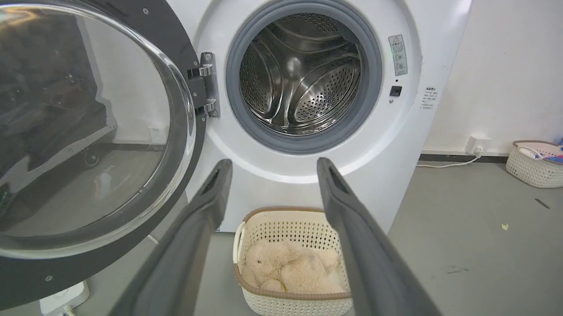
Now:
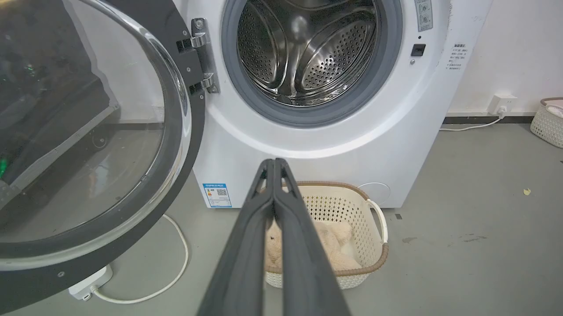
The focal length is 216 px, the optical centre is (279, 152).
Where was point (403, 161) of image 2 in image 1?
[386, 190]
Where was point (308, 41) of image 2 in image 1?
[302, 79]
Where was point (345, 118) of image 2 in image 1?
[332, 147]
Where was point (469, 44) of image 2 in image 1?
[438, 88]
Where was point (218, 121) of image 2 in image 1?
[215, 143]
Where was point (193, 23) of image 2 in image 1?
[203, 56]
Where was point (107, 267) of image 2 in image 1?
[85, 286]
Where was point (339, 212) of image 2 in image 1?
[326, 240]
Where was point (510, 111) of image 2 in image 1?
[486, 151]
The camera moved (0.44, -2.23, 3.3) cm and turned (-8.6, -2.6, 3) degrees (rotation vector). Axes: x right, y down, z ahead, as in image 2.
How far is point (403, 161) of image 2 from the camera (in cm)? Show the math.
Same point in image 1: (386, 190)
Lens distortion: small
Without the rotation = (386, 190) rotated by (8.6, 2.6, -3) degrees = (398, 152)
Disparity in y = 152 - 161 = -9 px, too small to triangulate
Estimated depth ≈ 54.2 cm
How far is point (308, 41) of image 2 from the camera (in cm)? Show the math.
Same point in image 1: (302, 79)
Lens distortion: small
Without the rotation = (302, 79) rotated by (8.6, 2.6, -3) degrees = (309, 39)
Disparity in y = 39 - 41 = -2 px, too small to triangulate
Estimated depth ≈ 72.3 cm
